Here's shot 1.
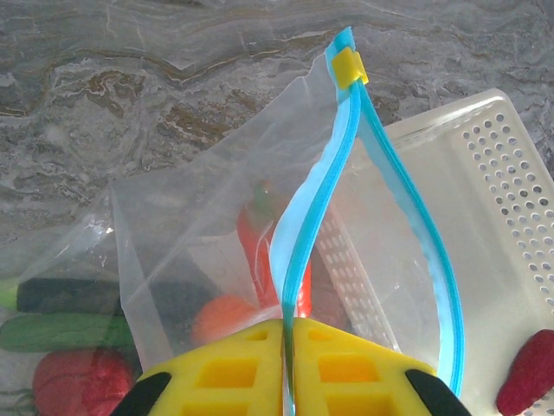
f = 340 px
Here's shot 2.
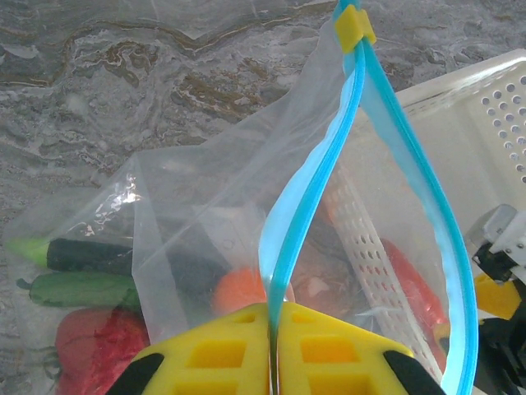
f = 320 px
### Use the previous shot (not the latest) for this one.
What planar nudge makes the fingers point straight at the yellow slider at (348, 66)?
23 mm to the right, 65 mm up

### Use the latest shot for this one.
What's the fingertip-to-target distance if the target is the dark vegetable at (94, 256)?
about 234 mm

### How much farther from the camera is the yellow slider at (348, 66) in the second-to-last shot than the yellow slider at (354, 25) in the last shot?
22 mm

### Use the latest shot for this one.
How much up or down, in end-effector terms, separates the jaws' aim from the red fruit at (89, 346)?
132 mm down

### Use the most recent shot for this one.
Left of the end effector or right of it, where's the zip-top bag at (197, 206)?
left

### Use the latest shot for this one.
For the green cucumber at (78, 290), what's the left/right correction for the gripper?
152 mm to the left

